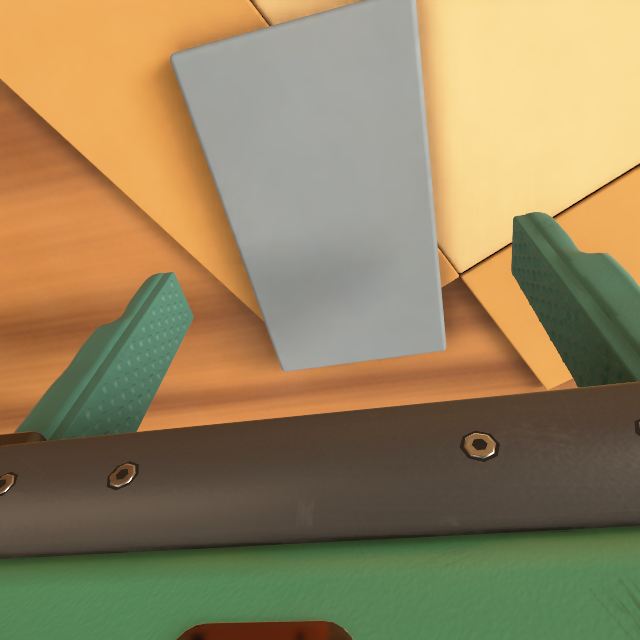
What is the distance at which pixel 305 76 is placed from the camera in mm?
147

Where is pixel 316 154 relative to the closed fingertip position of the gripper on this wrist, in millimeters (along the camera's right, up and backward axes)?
(-7, 43, -10)

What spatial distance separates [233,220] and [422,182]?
74 mm

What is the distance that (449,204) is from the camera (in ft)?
0.585

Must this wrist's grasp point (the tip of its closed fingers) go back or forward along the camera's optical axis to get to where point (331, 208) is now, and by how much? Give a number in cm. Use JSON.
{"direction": "forward", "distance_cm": 2.1}

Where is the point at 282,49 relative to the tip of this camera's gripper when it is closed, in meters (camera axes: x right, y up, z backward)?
(-0.018, 0.070, 0.009)

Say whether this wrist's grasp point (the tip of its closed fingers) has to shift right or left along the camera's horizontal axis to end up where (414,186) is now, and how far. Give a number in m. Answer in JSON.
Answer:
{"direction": "right", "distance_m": 0.029}

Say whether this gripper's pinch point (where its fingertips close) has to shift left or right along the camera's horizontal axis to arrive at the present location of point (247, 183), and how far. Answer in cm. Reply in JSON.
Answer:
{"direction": "left", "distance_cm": 3.3}

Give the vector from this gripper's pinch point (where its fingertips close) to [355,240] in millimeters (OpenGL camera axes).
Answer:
(8, 15, -28)

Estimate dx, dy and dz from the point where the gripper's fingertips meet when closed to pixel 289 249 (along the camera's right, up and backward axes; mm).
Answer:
(-19, 12, -32)

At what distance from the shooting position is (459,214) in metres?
0.180

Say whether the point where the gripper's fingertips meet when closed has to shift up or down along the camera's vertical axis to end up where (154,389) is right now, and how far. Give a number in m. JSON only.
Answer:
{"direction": "down", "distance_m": 0.037}

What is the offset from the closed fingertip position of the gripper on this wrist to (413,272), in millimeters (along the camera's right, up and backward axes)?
(32, 3, -34)

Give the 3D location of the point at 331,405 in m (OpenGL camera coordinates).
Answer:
(0.006, -0.048, -0.251)

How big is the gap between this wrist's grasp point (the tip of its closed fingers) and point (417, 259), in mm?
46

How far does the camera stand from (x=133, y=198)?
0.602ft

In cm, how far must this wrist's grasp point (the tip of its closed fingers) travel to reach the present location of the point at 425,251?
4.7

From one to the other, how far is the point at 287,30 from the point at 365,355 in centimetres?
13.3

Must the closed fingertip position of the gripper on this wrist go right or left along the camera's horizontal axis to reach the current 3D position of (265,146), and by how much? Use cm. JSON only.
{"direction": "left", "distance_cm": 2.6}

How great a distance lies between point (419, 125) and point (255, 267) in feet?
0.274
